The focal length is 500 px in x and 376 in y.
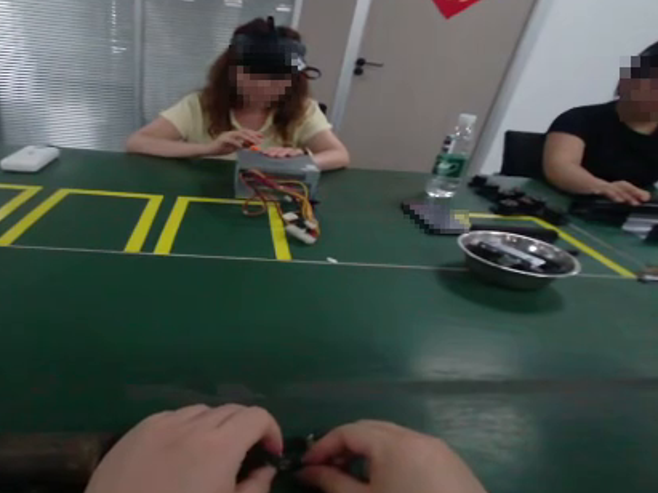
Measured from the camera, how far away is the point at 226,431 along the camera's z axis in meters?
0.31

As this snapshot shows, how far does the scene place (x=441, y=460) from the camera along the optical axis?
12.51 inches

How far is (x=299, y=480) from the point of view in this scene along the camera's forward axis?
350 millimetres

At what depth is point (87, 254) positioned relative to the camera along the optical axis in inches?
24.95

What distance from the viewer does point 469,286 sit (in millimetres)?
708

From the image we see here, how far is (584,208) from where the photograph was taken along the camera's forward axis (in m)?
1.12

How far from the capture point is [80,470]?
30.3 cm

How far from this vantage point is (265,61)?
1053mm

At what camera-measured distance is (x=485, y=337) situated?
0.60 meters
